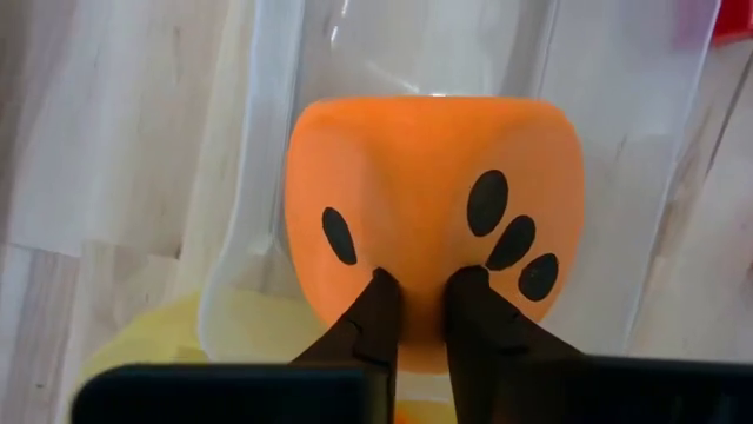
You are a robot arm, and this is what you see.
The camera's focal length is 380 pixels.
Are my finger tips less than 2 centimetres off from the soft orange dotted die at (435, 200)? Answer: no
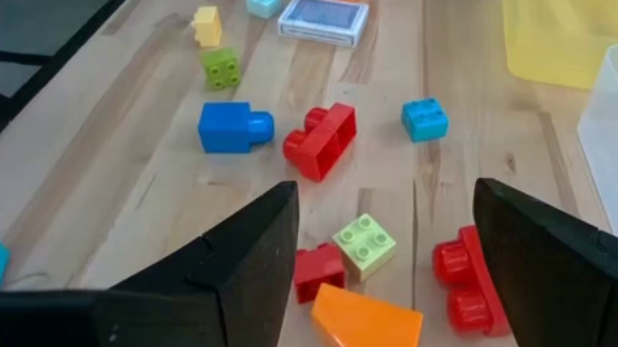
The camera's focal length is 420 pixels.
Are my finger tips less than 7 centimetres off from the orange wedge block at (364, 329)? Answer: no
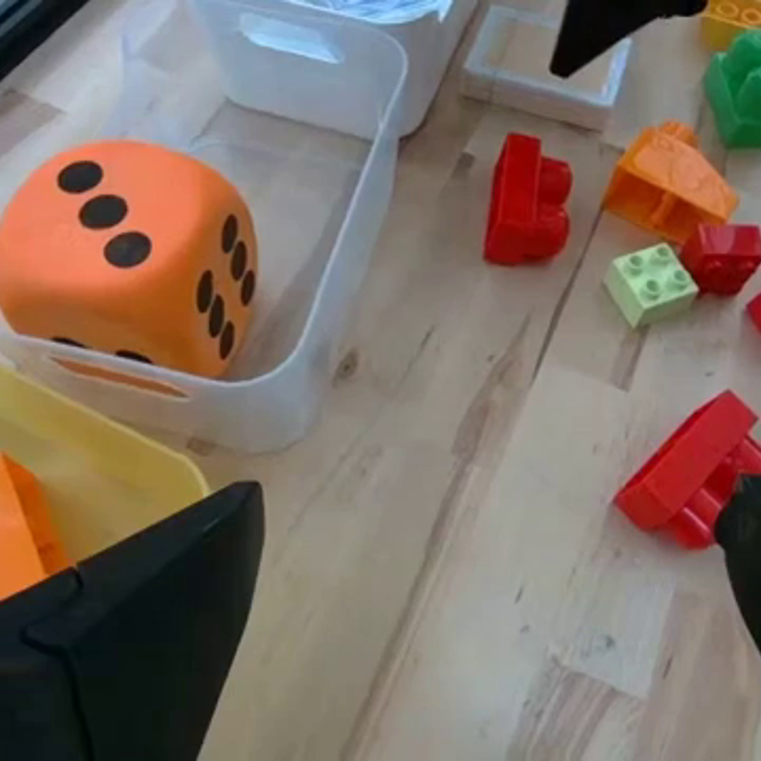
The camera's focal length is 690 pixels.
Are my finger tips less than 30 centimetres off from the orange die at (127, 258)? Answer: yes
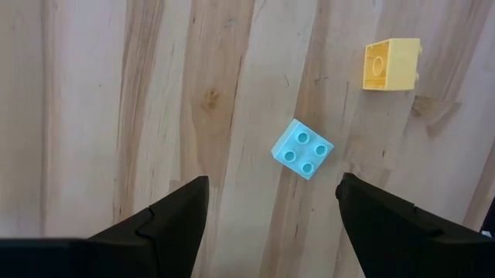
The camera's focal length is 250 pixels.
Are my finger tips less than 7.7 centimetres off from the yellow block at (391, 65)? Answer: no
